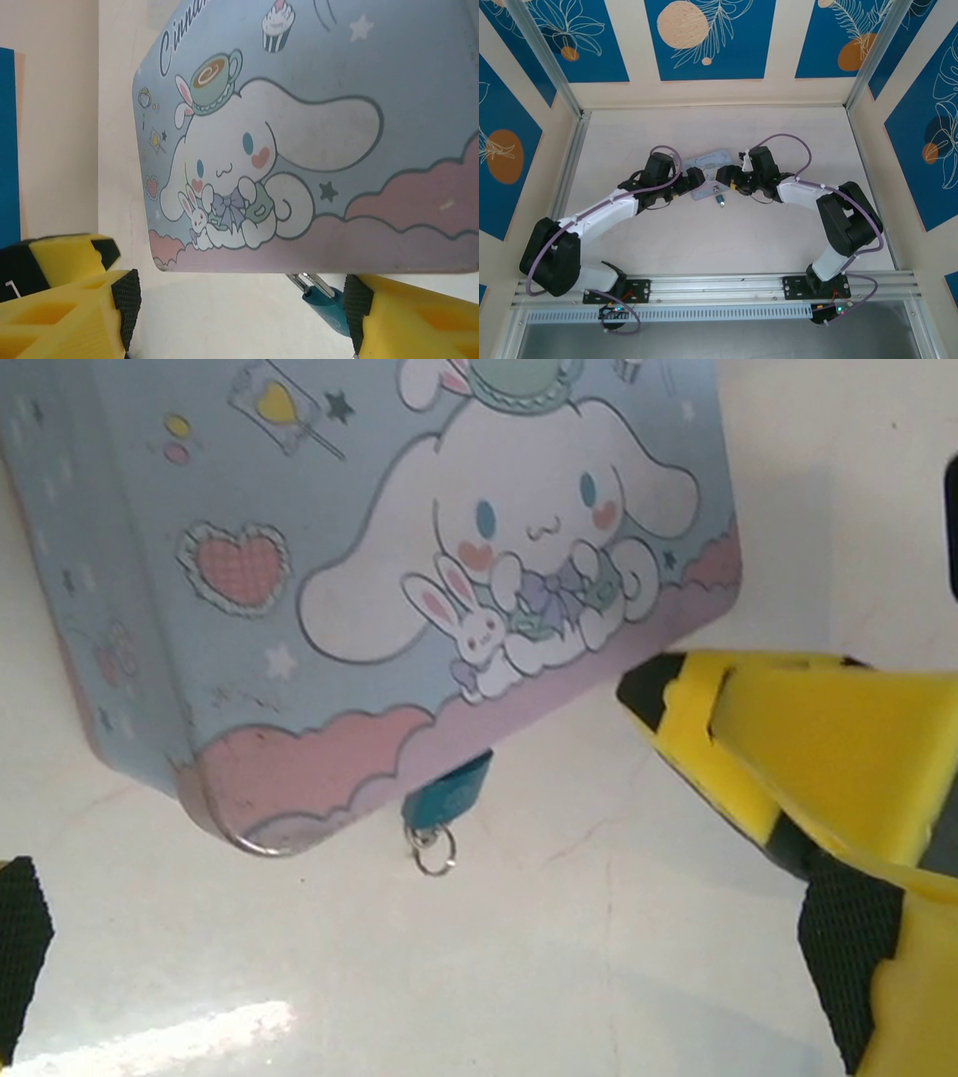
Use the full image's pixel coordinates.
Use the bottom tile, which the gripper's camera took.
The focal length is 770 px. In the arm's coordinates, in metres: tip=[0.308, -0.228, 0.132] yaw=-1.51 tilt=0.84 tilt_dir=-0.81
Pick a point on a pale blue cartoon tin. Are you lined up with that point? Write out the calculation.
Pale blue cartoon tin: pixel (365, 441)
Spot straight below the gripper: (260, 840)
Gap right in the image ≈ 0.020 m
Gap up in the image ≈ 0.069 m
Image right, in the arm's axes = (cos(yaw), sin(yaw)) = (cos(-1.51), sin(-1.51)) = (0.061, -0.998)
Image up, in the arm's axes = (-sin(yaw), cos(yaw)) = (0.998, 0.061)
Move = gap right * image right + gap up * image up = 0.020 * (0.061, -0.998) + 0.069 * (0.998, 0.061) = (0.070, -0.016) m
New position = tip + move = (0.308, -0.228) + (0.070, -0.016) = (0.378, -0.244) m
Length of the move = sqrt(0.070^2 + (-0.016)^2) = 0.072 m
Lined up (within 0.02 m)? 0.072 >= 0.02, so no
